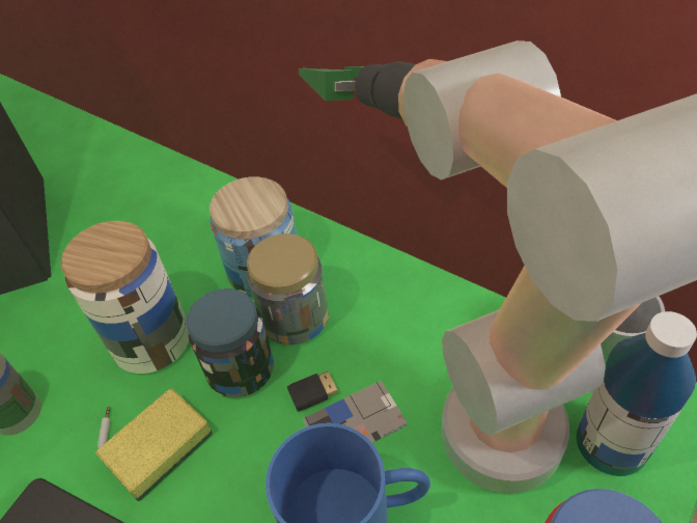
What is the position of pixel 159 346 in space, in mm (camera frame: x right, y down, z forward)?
(-187, 83, 641)

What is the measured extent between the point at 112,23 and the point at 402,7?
2.166ft

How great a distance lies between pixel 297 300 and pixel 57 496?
274 mm

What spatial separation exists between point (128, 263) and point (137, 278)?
17 mm

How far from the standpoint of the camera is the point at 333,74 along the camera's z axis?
0.620m

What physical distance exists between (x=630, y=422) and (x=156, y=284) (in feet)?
1.375

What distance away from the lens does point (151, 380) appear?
26.13 inches

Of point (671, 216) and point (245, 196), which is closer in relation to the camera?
point (671, 216)

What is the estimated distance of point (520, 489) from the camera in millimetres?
555

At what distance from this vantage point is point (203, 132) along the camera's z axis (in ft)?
4.243

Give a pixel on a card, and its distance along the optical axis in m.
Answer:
(363, 413), 0.623 m

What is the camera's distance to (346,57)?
36.86 inches

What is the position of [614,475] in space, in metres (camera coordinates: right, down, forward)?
(0.232, 0.187, 0.568)

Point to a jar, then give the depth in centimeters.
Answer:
(288, 287), 60.8 centimeters

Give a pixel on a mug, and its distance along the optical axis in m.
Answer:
(335, 478), 0.579 m

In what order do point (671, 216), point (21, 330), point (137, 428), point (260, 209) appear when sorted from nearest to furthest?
point (671, 216)
point (137, 428)
point (260, 209)
point (21, 330)

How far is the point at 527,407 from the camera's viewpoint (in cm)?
46.6

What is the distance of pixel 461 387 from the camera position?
0.513 meters

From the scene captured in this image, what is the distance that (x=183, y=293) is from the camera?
736 millimetres

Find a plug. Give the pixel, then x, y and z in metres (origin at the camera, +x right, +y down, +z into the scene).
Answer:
(311, 390), at (-0.036, 0.125, 0.630)

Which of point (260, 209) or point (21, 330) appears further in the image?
point (21, 330)
